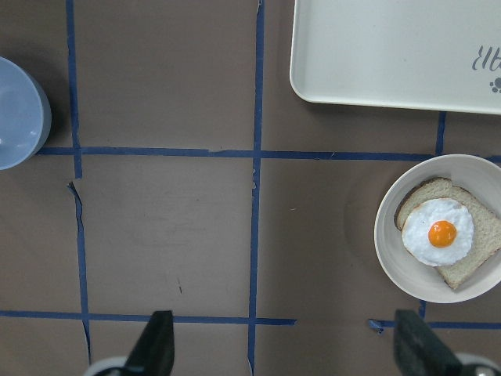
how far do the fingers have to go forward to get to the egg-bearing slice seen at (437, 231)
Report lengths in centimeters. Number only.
30.3
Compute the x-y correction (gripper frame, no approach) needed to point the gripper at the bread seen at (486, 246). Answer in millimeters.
right: 293, down: 53
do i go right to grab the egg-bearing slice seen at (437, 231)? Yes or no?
Yes
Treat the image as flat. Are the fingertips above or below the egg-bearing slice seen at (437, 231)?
Below
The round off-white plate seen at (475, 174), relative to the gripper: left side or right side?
right
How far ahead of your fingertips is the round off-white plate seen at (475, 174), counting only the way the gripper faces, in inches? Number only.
12.6
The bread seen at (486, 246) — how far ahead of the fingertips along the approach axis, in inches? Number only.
12.4
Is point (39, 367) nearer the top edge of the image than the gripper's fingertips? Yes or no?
No
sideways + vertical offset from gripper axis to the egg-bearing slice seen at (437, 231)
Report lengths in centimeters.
right: 22.1, down: 3.0
